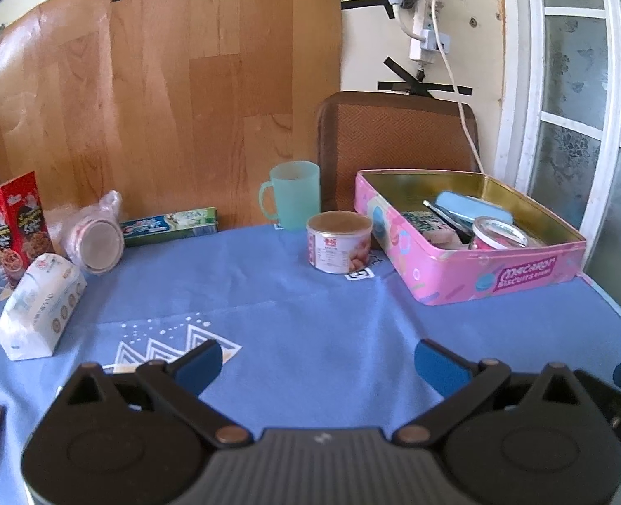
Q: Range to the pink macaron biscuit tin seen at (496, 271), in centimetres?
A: 31.4 cm.
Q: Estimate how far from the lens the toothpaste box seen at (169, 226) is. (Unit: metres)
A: 0.502 m.
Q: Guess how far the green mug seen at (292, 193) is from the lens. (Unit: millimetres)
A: 491 mm.
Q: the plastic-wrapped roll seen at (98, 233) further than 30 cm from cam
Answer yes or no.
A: Yes.
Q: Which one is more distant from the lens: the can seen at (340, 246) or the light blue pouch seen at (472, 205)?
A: The light blue pouch.
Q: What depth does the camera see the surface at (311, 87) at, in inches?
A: 19.9 in.
